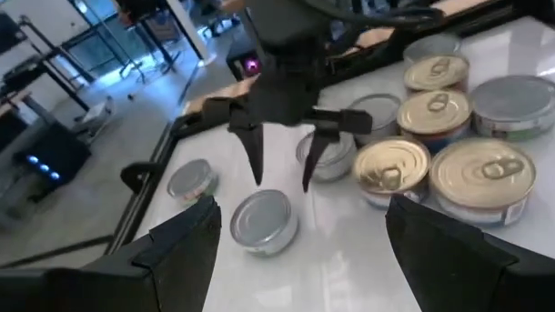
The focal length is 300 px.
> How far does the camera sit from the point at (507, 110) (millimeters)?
342 mm
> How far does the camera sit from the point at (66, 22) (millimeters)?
4169 mm
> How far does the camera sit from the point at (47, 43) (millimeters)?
3571 mm
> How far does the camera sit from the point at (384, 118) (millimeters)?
416 mm
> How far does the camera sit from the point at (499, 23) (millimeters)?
512 mm
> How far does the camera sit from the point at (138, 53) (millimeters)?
4724 mm
